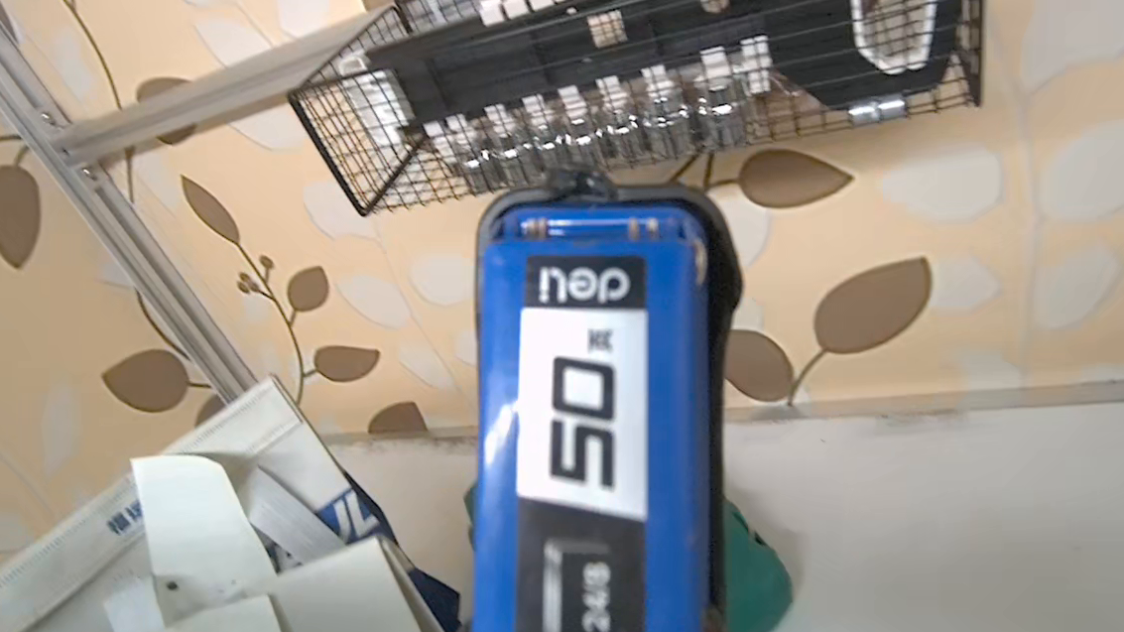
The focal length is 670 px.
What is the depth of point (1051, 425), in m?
0.527
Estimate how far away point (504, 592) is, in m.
0.073
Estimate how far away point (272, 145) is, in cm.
66.1
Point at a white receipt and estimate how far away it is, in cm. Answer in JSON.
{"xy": [210, 560], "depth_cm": 41.3}
